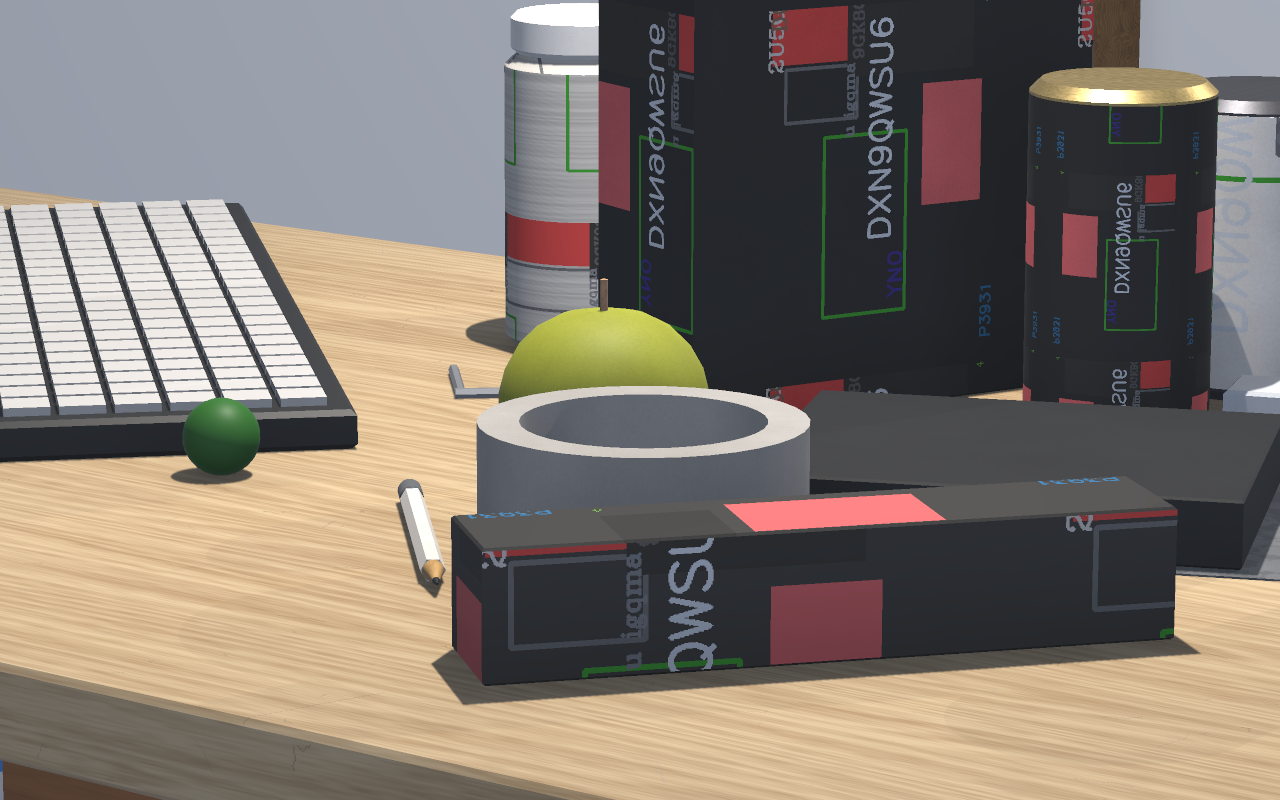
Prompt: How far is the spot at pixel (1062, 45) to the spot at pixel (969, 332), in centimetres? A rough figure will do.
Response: About 11 cm.

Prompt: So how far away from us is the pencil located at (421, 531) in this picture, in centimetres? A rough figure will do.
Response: Approximately 137 cm.

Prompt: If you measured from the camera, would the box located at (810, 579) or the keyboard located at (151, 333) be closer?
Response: The box is closest.

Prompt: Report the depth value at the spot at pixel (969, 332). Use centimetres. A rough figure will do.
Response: I'd estimate 160 cm.

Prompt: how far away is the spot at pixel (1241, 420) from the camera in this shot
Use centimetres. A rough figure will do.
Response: It's roughly 146 cm from the lens.

